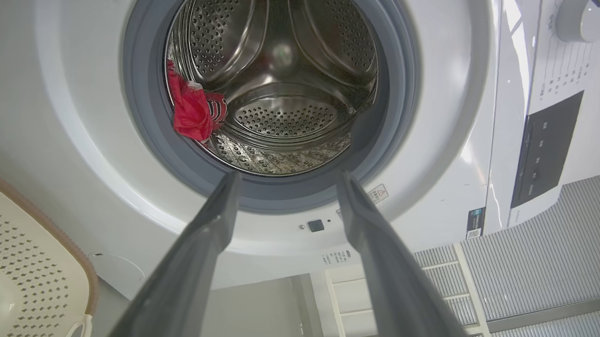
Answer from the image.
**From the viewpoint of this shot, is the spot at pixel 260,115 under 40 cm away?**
no

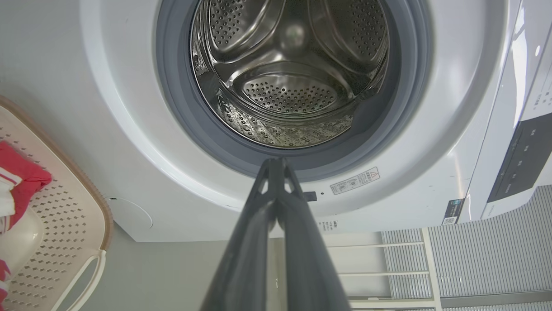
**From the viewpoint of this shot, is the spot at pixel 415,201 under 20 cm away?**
no

